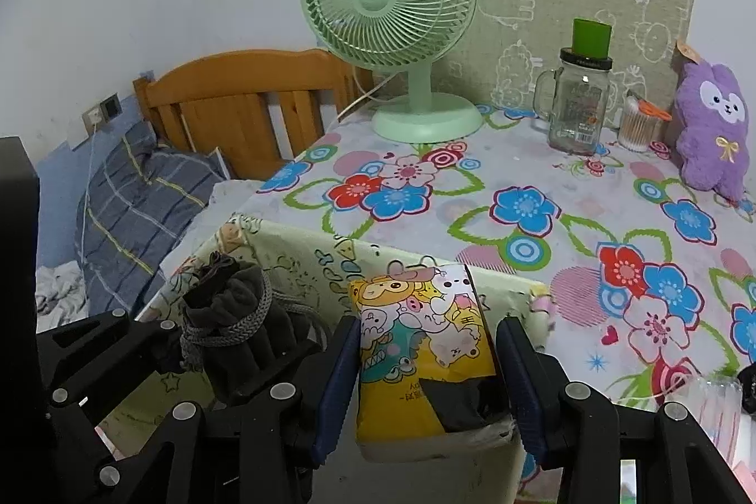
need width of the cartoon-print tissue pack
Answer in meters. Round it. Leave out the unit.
0.04
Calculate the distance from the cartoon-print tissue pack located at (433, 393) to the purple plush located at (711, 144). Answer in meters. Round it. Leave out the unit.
0.50
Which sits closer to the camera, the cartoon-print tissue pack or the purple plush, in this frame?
cartoon-print tissue pack
